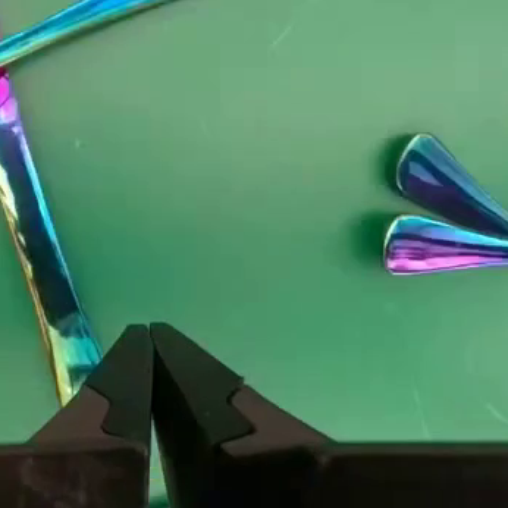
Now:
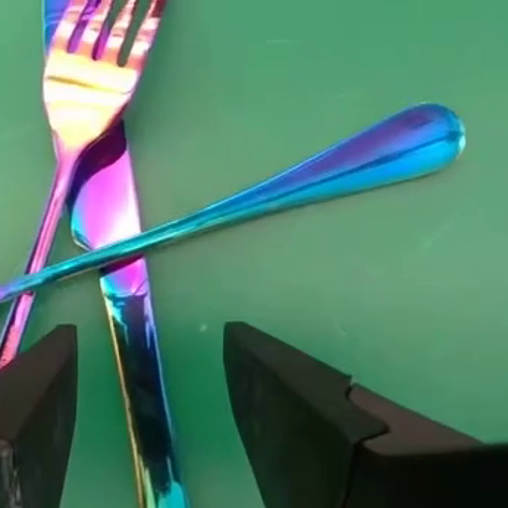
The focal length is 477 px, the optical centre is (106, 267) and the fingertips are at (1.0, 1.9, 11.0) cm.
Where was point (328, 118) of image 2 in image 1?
out of view
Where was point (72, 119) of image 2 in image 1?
out of view
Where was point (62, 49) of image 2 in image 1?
out of view
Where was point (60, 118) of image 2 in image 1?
out of view
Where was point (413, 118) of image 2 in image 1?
out of view
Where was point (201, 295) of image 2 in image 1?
[72, 111]
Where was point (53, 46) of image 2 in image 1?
out of view
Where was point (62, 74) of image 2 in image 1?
out of view
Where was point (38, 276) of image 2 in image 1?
out of view
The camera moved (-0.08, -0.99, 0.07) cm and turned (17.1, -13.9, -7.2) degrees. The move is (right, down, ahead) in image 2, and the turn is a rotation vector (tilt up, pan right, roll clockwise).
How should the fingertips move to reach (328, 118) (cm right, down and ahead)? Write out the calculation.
Match in image 1: out of view, so can't triangulate
Depth ~ 13.6 cm
Right of the camera = (x - centre x) * depth / focal length = (328 - 106) * 13.6 / 477 = 6.3 cm
Down from the camera = (y - centre y) * depth / focal length = (118 - 267) * 13.6 / 477 = -4.2 cm
From the fingertips = (right, down, depth) - fingertips = (6.3, -4.2, 13.6) - (1.0, 1.9, 11.0) = (5.3, -6.1, 2.6) cm
Would the fingertips close on that exact spot? no
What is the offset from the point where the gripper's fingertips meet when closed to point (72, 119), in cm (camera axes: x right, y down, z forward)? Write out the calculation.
Match in image 1: out of view, so can't triangulate
Depth ~ 13.0 cm
Right of the camera = (x - centre x) * depth / focal length = (72 - 106) * 13.0 / 477 = -0.9 cm
Down from the camera = (y - centre y) * depth / focal length = (119 - 267) * 13.0 / 477 = -4.0 cm
From the fingertips = (right, down, depth) - fingertips = (-0.9, -4.0, 13.0) - (1.0, 1.9, 11.0) = (-1.9, -5.9, 2.0) cm
Would the fingertips close on that exact spot? no
